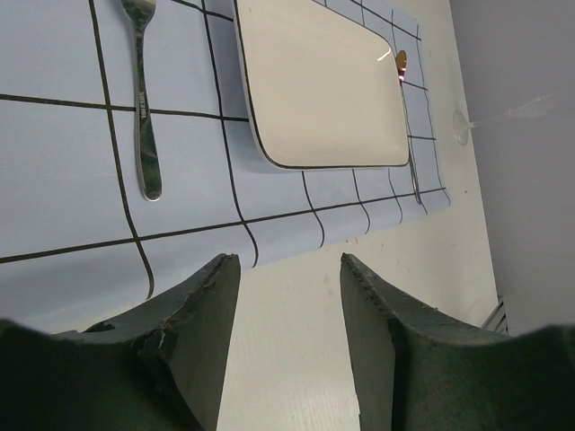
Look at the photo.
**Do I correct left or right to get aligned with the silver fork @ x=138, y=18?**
Should be left.

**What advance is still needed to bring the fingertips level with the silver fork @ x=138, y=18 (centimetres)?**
I'd say 15.3 centimetres.

